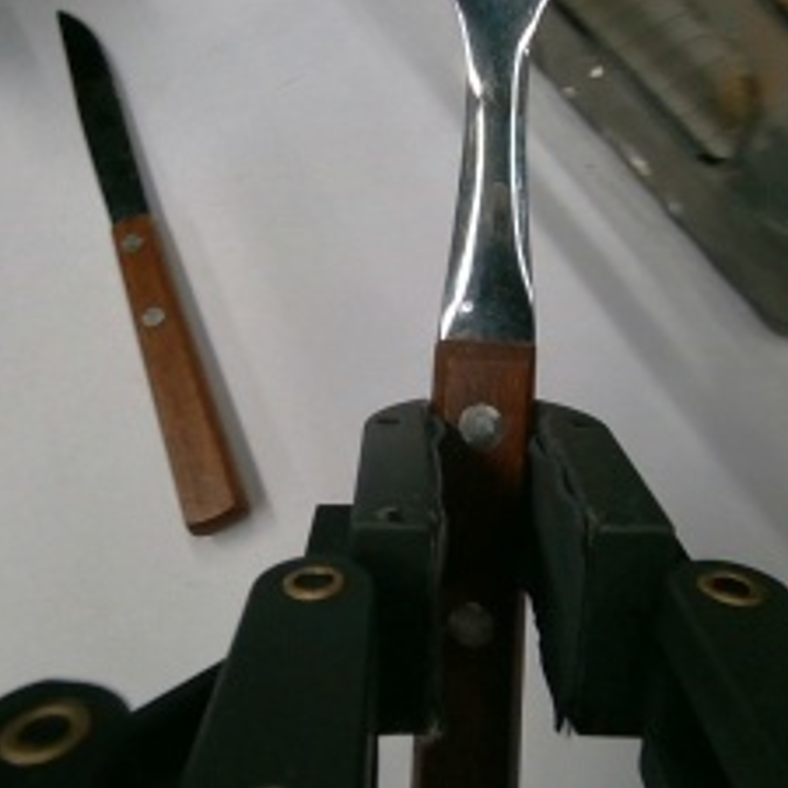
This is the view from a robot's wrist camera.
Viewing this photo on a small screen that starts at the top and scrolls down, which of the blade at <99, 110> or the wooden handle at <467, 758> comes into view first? the blade
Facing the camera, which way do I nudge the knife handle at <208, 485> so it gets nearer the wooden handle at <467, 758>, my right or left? left
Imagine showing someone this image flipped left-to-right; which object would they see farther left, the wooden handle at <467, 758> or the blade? the wooden handle
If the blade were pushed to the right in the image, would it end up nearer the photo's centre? yes
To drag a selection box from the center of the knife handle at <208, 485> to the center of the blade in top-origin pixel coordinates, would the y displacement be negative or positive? negative
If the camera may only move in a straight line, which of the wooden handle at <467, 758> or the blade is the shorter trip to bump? the wooden handle
